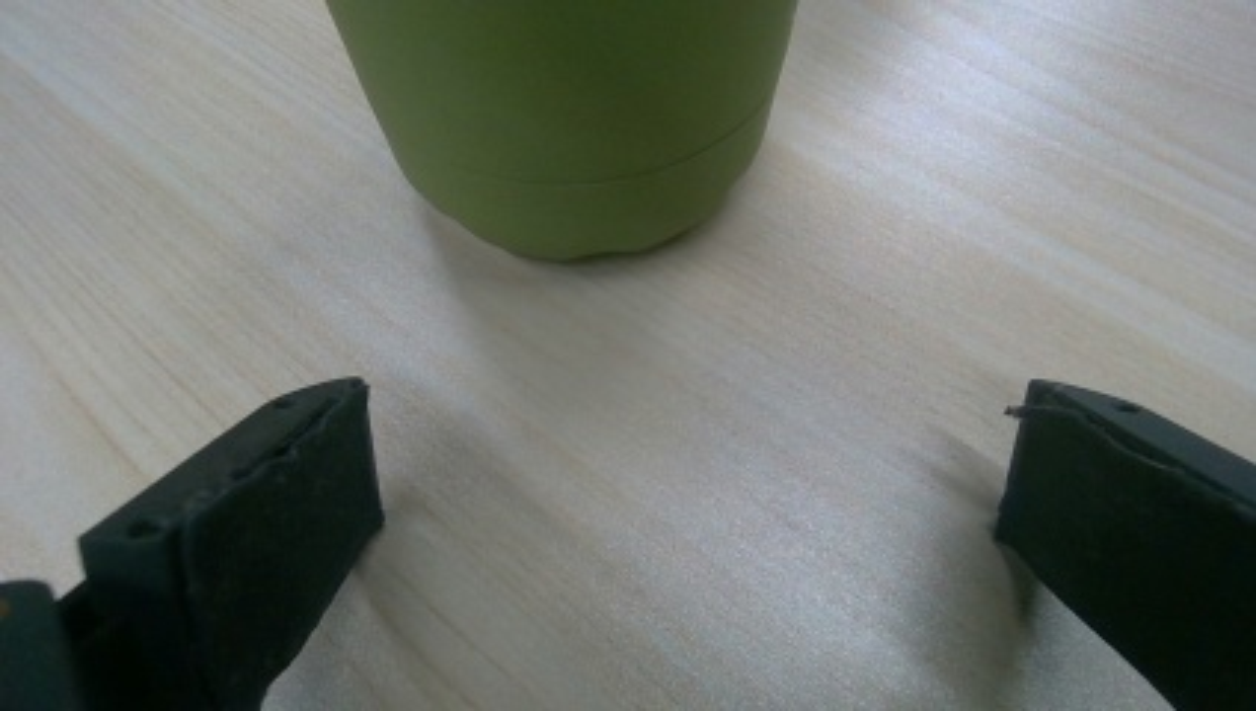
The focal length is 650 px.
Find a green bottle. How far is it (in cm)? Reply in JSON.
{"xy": [573, 111], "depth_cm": 8.0}
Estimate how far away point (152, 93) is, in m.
0.139
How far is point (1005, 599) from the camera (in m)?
0.092
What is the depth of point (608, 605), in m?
0.092
